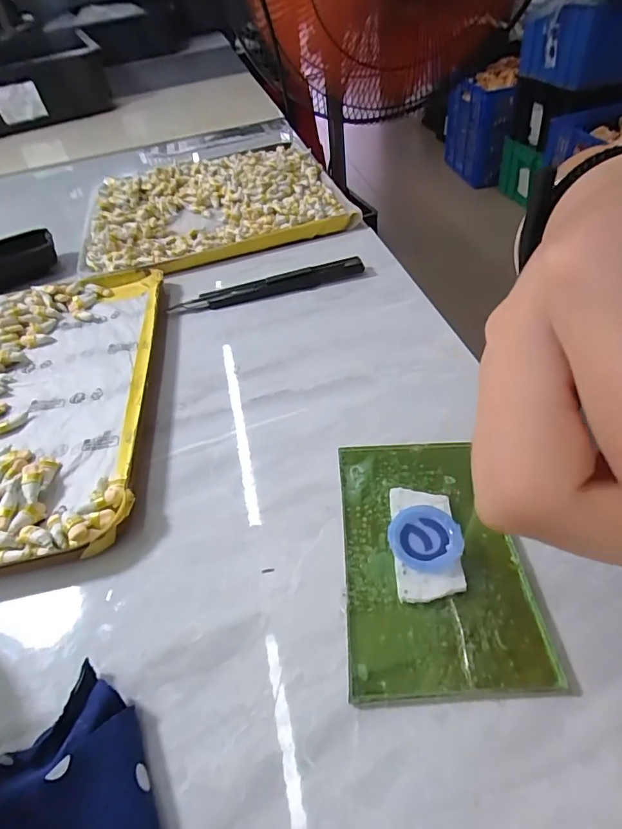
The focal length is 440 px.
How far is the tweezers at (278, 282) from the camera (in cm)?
32.5
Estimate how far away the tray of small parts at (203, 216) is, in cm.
43.3
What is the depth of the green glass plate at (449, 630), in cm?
17.8
